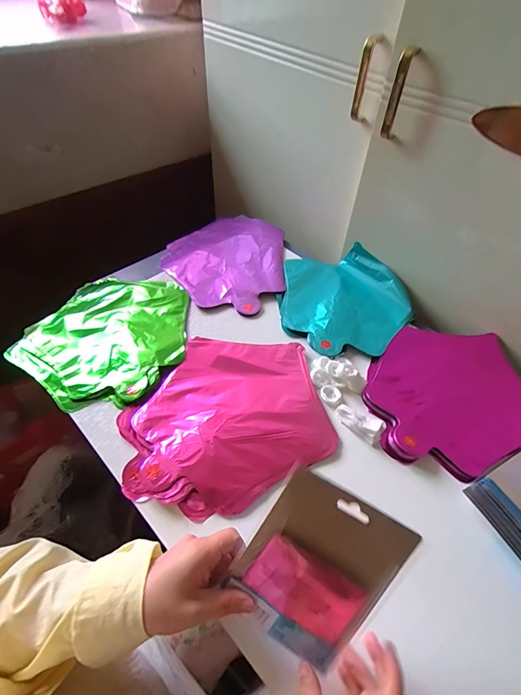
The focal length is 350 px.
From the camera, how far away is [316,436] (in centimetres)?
44.1

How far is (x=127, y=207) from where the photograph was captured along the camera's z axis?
1.04 m

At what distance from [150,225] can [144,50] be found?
451 millimetres

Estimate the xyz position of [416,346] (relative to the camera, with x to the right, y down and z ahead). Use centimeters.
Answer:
(24.4, -0.2, 54.6)

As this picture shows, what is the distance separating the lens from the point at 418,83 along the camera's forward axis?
454 mm

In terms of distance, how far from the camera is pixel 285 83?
1.06 m

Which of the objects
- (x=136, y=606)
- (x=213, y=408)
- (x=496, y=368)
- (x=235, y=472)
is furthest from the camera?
(x=496, y=368)

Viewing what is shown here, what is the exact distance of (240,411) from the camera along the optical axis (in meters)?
0.45

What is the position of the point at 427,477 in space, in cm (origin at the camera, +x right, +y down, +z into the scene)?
(20.2, 15.7, 42.3)

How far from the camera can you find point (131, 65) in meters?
0.89

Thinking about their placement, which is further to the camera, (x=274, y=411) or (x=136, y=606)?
(x=274, y=411)

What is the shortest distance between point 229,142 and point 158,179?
0.781ft

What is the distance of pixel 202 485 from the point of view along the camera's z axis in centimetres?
39.6

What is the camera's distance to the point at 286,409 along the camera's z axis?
462 mm

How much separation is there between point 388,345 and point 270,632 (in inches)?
15.62

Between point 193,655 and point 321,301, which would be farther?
point 321,301

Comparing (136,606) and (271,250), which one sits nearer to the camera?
(136,606)

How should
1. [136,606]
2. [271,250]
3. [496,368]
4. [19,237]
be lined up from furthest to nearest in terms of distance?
[19,237] → [271,250] → [496,368] → [136,606]

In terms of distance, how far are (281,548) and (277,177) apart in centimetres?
122.1

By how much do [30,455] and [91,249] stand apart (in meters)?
0.62

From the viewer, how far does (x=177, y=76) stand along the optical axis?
95.4 centimetres

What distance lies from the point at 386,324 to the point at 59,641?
0.55 meters

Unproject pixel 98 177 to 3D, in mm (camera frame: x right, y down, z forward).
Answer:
(-499, -522, 1071)
